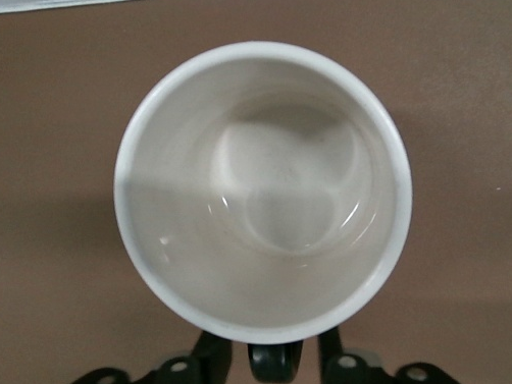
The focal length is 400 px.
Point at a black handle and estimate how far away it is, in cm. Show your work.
Location: (277, 360)
Edges: (250, 365), (298, 362)
Size in pixels = sqrt((298 - 250)**2 + (365 - 362)**2) = 48 px
Physical size ~ 1.8 cm
Depth = focal length * physical size / size in pixels = 400 * 1.8 / 48 = 15.0 cm
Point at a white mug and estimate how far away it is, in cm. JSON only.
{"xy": [264, 189], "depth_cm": 20.0}
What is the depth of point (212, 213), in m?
0.184
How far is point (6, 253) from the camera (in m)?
0.228
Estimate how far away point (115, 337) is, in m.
0.224
